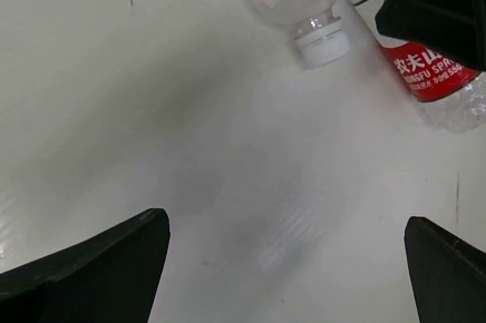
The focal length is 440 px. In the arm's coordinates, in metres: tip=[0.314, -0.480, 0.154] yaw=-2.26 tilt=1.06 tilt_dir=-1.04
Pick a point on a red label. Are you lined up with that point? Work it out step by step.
Red label: at (436, 80)
Spot straight below the gripper: (178, 215)
Gap right in the image ≈ 0.166 m
Gap up in the image ≈ 0.096 m
Image right, in the arm's axes = (cos(yaw), sin(yaw)) = (cos(-2.26), sin(-2.26)) = (-0.636, -0.772)
Image up, in the arm's axes = (-sin(yaw), cos(yaw)) = (0.772, -0.636)
Move = gap right × image right + gap up × image up = 0.166 × (-0.636, -0.772) + 0.096 × (0.772, -0.636) = (-0.031, -0.189) m
Target = tip + move = (0.314, -0.480) + (-0.031, -0.189) = (0.283, -0.669) m
Length of the move = √((-0.031)² + (-0.189)²) = 0.192 m
Lined up (within 0.02 m)? 0.192 ≥ 0.02, so no
